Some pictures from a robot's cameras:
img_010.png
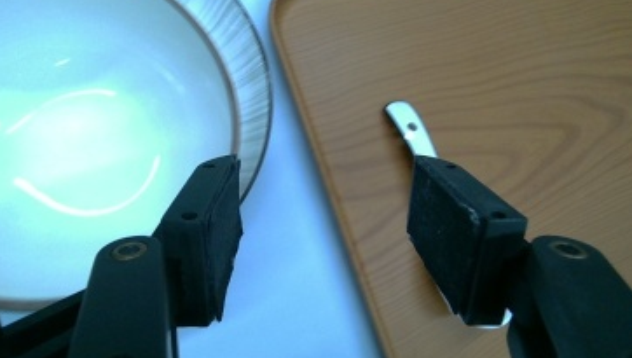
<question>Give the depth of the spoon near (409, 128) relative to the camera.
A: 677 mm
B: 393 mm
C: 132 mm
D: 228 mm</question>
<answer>D</answer>
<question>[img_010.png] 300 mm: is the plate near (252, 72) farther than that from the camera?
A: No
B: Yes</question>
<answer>A</answer>
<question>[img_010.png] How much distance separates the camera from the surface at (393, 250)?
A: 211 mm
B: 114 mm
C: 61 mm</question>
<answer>A</answer>
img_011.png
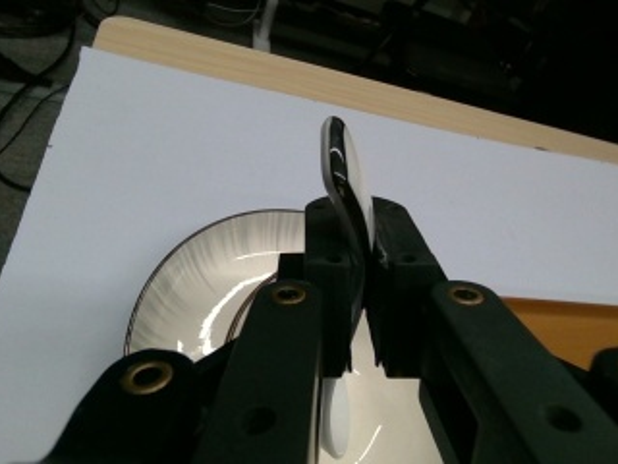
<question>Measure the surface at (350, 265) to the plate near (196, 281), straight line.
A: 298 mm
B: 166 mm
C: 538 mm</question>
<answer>B</answer>
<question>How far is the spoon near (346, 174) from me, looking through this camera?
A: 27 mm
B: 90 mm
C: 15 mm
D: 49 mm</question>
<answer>B</answer>
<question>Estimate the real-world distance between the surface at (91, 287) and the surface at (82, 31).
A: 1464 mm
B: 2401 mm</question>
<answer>A</answer>
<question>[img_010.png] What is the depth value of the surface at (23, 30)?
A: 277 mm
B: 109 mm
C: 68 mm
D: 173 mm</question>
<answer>D</answer>
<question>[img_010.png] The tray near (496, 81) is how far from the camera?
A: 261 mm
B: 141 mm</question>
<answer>A</answer>
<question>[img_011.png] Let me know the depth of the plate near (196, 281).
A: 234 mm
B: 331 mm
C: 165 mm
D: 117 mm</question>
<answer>A</answer>
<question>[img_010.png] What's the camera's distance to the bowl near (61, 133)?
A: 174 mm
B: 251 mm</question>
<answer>A</answer>
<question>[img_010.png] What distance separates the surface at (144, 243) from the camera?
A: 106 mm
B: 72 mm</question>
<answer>B</answer>
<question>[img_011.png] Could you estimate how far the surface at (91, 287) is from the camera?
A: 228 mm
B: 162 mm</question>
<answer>A</answer>
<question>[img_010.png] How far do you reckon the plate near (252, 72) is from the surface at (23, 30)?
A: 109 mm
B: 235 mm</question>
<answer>A</answer>
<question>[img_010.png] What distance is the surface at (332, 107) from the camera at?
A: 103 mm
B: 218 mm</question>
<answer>B</answer>
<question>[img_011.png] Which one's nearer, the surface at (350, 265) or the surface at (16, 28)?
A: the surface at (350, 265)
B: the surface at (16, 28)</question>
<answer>A</answer>
